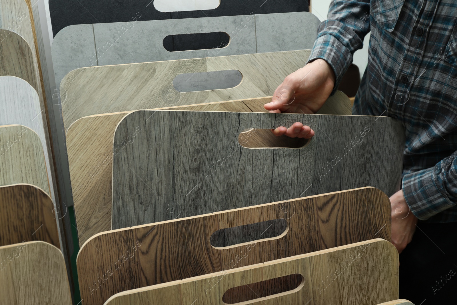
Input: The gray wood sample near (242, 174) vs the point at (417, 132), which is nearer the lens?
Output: the gray wood sample near (242, 174)
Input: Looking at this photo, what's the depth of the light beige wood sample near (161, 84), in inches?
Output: roughly 28.6 inches
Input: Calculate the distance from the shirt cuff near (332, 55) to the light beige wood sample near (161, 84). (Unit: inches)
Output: roughly 11.8 inches
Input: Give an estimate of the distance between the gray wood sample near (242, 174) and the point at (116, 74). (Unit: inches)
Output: roughly 11.1 inches
